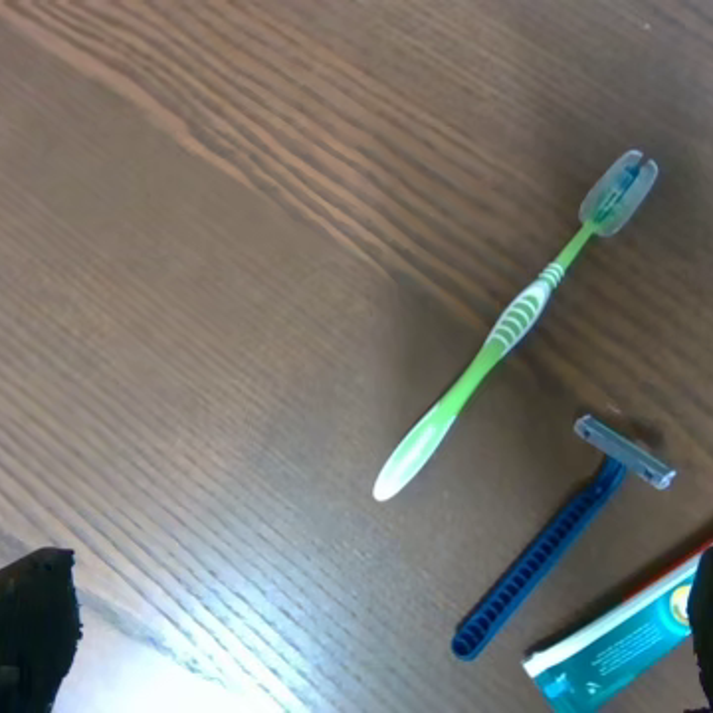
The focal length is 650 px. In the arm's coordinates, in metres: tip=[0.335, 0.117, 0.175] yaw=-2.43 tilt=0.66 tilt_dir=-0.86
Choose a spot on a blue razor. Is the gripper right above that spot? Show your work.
Blue razor: pixel (557, 539)
Going straight down, the gripper lands at: (369, 522)
Gap right in the image ~ 0.079 m
Gap up in the image ~ -0.006 m
Image right, in the arm's axes = (cos(yaw), sin(yaw)) = (cos(-2.43), sin(-2.43)) = (-0.757, -0.653)
Image up, in the arm's axes = (-sin(yaw), cos(yaw)) = (0.653, -0.757)
Move = gap right * image right + gap up * image up = 0.079 * (-0.757, -0.653) + (-0.006) * (0.653, -0.757) = (-0.064, -0.047) m
Goal = tip + move = (0.335, 0.117) + (-0.064, -0.047) = (0.271, 0.070) m
Distance to move = sqrt((-0.064)**2 + (-0.047)**2) = 0.079 m
Lined up (within 0.02 m)? 0.079 >= 0.02, so no
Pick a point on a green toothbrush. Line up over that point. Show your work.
Green toothbrush: pixel (508, 337)
Going straight down, the gripper lands at: (369, 522)
Gap right in the image ~ 0.059 m
Gap up in the image ~ 0.080 m
Image right, in the arm's axes = (cos(yaw), sin(yaw)) = (cos(-2.43), sin(-2.43)) = (-0.757, -0.653)
Image up, in the arm's axes = (-sin(yaw), cos(yaw)) = (0.653, -0.757)
Move = gap right * image right + gap up * image up = 0.059 * (-0.757, -0.653) + 0.080 * (0.653, -0.757) = (0.008, -0.099) m
Goal = tip + move = (0.335, 0.117) + (0.008, -0.099) = (0.343, 0.018) m
Distance to move = sqrt(0.008**2 + (-0.099)**2) = 0.099 m
Lined up before moving (within 0.02 m)? 0.099 >= 0.02, so no
